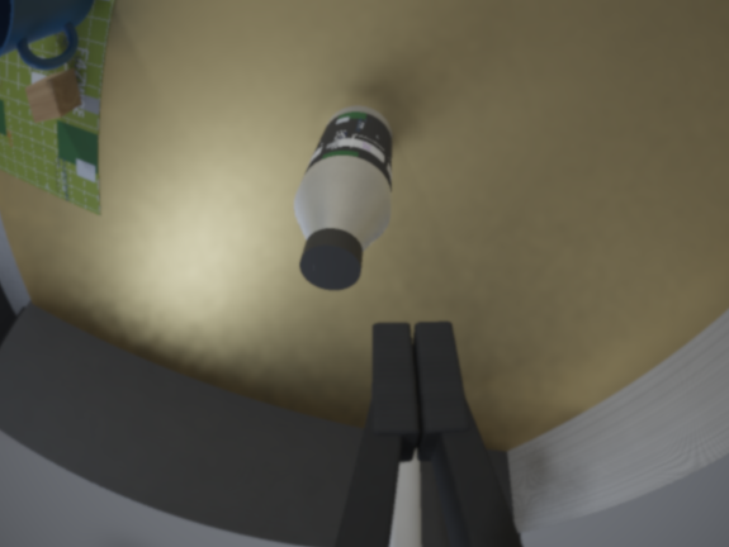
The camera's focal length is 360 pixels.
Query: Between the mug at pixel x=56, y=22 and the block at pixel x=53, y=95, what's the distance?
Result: About 75 mm.
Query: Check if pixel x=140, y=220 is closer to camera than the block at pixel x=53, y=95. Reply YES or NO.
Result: NO.
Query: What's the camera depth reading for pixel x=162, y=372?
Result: About 604 mm.
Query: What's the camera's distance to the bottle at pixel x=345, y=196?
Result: About 181 mm.
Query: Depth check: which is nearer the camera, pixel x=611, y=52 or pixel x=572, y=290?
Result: Pixel x=611, y=52.
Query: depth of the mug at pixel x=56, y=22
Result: About 163 mm.
